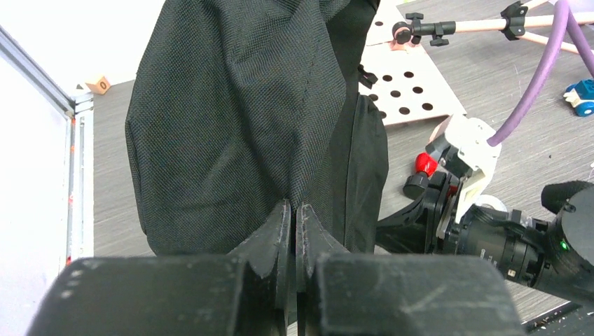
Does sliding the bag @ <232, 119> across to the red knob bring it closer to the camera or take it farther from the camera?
farther
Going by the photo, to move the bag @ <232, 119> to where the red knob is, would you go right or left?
right
